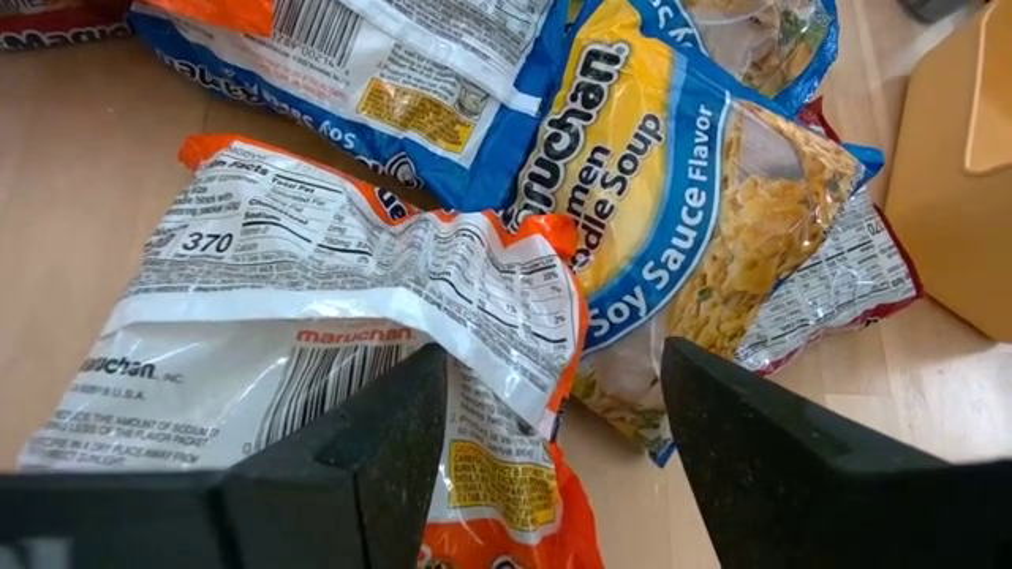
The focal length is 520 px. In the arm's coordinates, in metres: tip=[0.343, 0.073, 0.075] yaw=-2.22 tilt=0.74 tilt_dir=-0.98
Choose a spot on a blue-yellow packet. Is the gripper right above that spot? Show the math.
Blue-yellow packet: at (664, 176)
Where the gripper would land: (463, 408)
Gap right in the image ≈ 0.045 m
Gap up in the image ≈ 0.064 m
Image right, in the arm's axes = (cos(yaw), sin(yaw)) = (cos(-2.22), sin(-2.22)) = (-0.605, -0.797)
Image up, in the arm's axes = (-sin(yaw), cos(yaw)) = (0.797, -0.605)
Move = gap right × image right + gap up × image up = 0.045 × (-0.605, -0.797) + 0.064 × (0.797, -0.605) = (0.024, -0.075) m
Goal = tip + move = (0.343, 0.073) + (0.024, -0.075) = (0.367, -0.002) m
Distance to move = √(0.024² + (-0.075)²) = 0.079 m
Lined up (within 0.02 m)? 0.079 ≥ 0.02, so no
